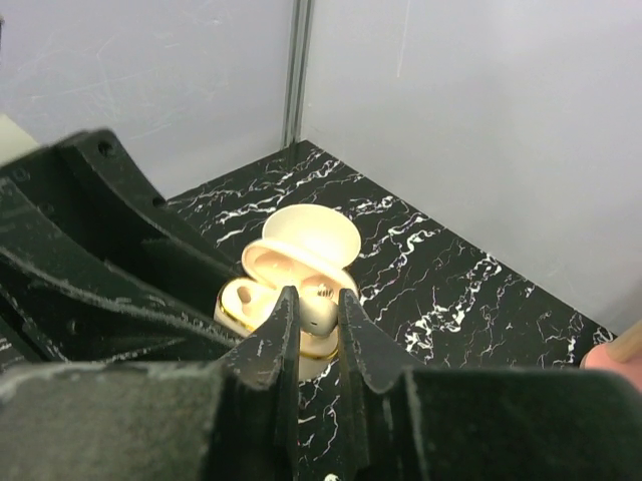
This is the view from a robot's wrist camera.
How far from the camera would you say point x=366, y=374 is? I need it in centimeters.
around 7.1 cm

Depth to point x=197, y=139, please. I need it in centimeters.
around 76.0 cm

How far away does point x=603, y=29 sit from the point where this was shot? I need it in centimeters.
around 49.0 cm

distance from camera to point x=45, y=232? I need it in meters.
around 0.140 m

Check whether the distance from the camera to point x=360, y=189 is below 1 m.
yes

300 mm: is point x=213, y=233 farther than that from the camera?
yes

